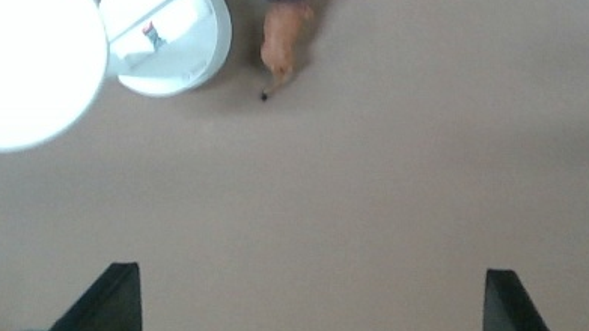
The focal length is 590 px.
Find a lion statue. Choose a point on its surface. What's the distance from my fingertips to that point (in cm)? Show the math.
Where the fingertips would meet: pixel (313, 302), depth ≈ 16.4 cm
Lion statue: pixel (283, 29), depth ≈ 48.4 cm
Ahead = object depth − fingertip depth = 48.4 − 16.4 = 32.0 cm
Right of the fingertips ≈ -4.4 cm
Down from the fingertips ≈ -10.6 cm
Straight-line distance = √(ahead² + right² + down²) = √(32.0² + (-4.4)² + (-10.6)²) = 34.0 cm
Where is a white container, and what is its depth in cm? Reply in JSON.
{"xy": [169, 30], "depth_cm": 53.2}
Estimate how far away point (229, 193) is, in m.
0.566
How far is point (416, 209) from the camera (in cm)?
54.0
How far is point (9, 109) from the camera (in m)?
0.342
